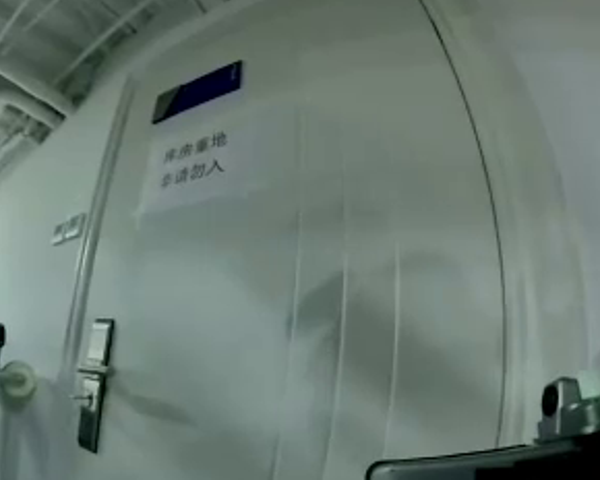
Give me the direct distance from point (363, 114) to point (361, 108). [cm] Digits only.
1.6
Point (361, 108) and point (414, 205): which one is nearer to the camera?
point (414, 205)
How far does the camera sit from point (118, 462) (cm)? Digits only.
46.3
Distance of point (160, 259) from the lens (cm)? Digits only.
64.3
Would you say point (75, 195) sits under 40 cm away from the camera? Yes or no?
no
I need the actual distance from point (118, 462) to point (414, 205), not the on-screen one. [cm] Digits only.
74.8
